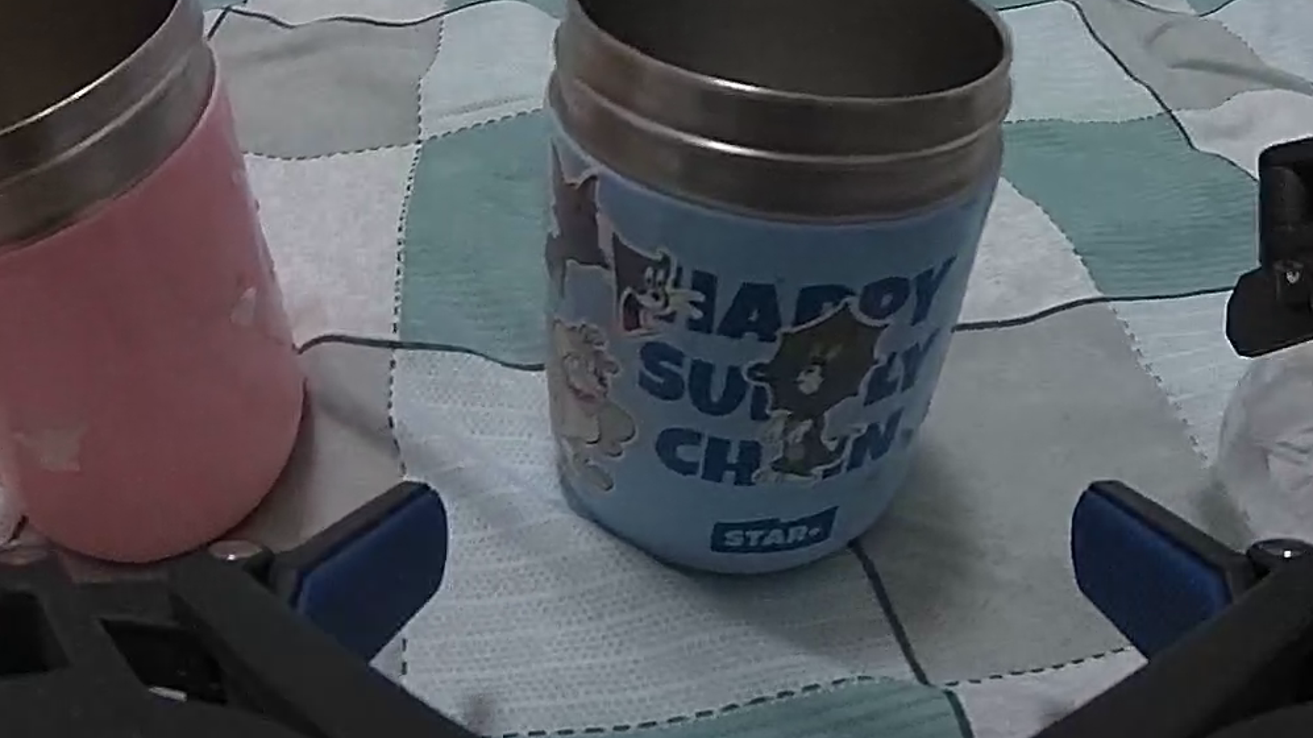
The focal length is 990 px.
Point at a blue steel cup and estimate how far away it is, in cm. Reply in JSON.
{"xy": [768, 253], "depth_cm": 14.2}
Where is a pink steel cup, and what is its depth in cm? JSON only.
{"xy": [70, 253], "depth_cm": 12.6}
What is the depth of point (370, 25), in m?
0.364
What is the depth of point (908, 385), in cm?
16.9
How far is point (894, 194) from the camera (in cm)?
14.1
